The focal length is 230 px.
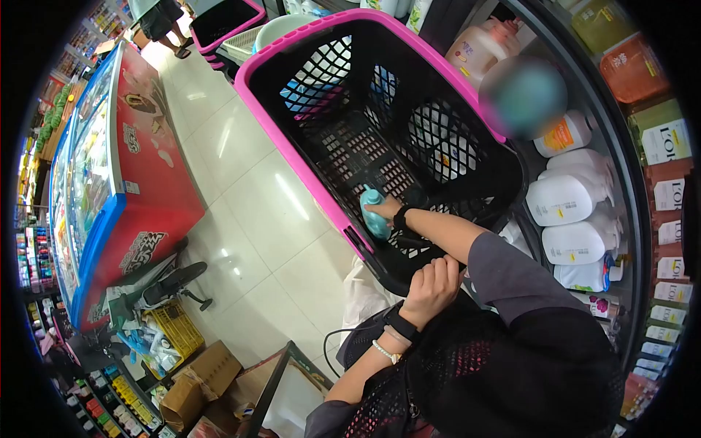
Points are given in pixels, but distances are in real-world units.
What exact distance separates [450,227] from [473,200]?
0.227 m

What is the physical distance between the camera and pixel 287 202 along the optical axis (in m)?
1.214

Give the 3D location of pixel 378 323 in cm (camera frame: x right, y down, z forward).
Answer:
(3.6, 17.9, 38.0)

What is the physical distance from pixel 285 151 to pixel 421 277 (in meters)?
0.281

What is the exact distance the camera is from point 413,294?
1.032 ft

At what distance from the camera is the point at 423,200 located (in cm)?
78.6

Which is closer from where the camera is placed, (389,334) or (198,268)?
(389,334)

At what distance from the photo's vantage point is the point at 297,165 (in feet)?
1.054

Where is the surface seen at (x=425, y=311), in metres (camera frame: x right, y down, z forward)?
(0.102, 0.133, 0.314)

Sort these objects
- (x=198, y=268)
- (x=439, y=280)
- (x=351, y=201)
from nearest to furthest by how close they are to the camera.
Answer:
1. (x=439, y=280)
2. (x=351, y=201)
3. (x=198, y=268)

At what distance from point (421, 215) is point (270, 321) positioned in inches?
49.23

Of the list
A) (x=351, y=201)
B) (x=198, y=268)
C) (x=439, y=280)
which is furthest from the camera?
(x=198, y=268)

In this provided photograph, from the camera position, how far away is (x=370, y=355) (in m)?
0.319

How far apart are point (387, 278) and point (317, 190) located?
0.167 meters

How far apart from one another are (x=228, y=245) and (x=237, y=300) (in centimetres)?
35.7

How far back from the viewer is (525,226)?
1.539 ft

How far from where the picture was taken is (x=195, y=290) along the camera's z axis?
110.3 cm

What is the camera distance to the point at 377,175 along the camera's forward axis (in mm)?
785

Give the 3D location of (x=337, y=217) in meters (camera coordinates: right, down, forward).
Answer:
(-0.030, -0.011, 0.325)

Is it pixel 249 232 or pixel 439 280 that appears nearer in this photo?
pixel 439 280

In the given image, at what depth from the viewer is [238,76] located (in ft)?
1.055

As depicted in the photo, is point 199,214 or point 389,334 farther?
point 199,214

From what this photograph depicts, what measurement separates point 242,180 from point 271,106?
908 millimetres
